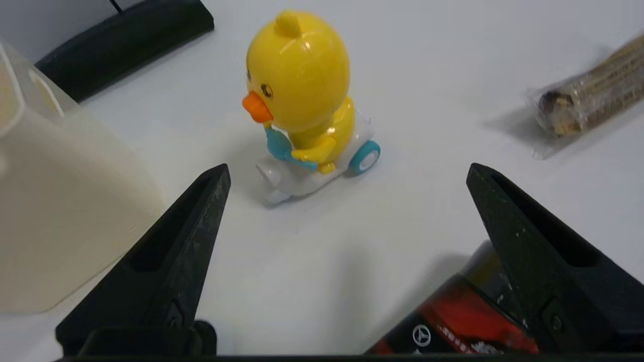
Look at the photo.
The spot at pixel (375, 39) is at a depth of 31 cm.
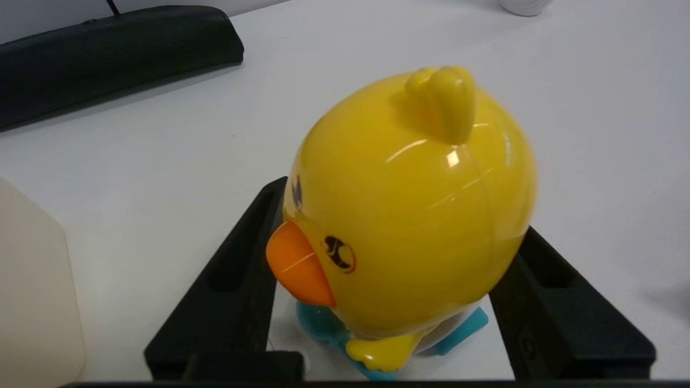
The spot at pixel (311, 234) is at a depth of 7 cm.
